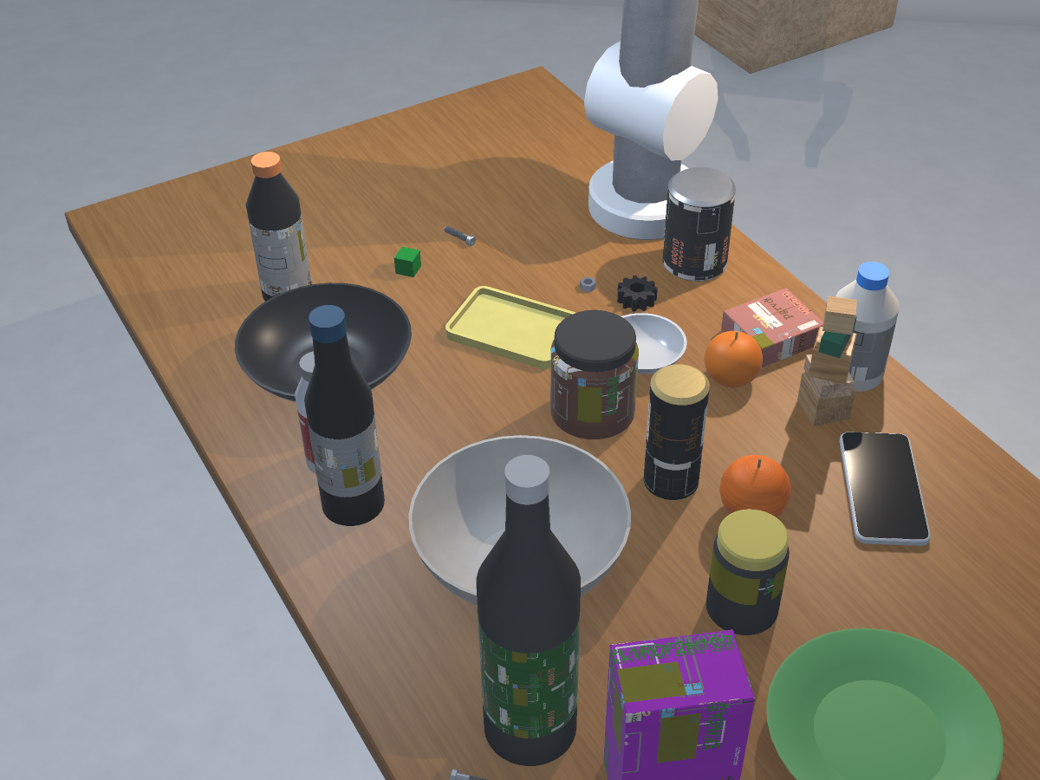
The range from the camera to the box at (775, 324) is 4.7 ft.
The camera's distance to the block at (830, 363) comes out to 4.3 ft.
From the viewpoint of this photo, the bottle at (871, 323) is 4.4 ft away.
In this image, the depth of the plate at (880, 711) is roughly 3.6 ft.
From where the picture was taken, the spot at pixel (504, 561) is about 3.1 ft away.
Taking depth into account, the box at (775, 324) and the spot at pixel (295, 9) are 7.8 ft apart.
